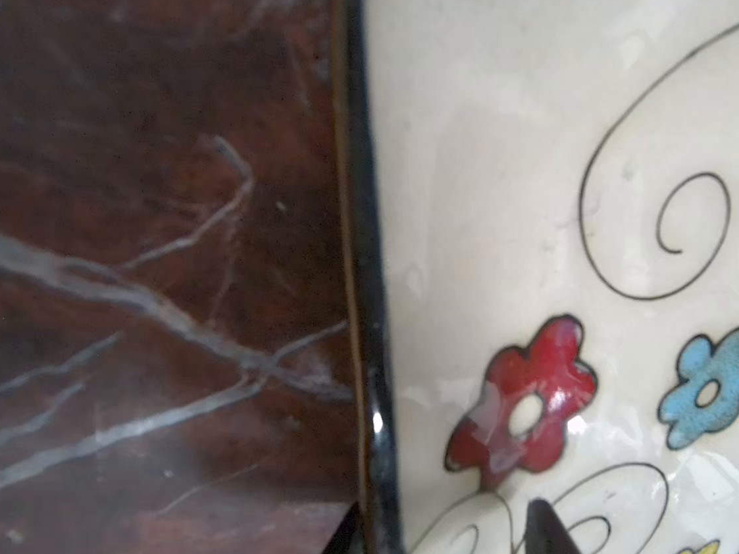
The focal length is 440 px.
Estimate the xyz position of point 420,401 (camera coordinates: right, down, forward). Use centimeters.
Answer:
(1.1, 2.3, 8.7)

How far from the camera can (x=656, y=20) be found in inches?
2.54

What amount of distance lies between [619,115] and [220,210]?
6.8 cm

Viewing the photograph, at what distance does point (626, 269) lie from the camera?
8.3cm

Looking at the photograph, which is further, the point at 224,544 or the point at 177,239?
the point at 224,544

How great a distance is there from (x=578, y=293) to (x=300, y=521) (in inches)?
2.99

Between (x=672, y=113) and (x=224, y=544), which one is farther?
(x=224, y=544)

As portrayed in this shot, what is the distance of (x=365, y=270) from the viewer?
0.261 ft

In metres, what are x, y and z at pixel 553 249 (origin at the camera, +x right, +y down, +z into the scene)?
(0.035, -0.005, 0.079)

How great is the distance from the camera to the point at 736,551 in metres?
0.131

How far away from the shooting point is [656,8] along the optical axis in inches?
2.52

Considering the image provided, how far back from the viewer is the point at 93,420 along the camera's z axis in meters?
0.085

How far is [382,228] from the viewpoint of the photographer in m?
0.076

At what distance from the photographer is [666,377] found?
9.7 centimetres

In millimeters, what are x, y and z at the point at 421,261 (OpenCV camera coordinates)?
(10, -3, 78)

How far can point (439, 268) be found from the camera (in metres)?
0.079

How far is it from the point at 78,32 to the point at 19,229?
0.088ft

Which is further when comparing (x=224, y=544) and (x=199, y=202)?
(x=224, y=544)

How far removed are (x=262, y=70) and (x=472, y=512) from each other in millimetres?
93

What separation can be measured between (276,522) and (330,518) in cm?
1.1
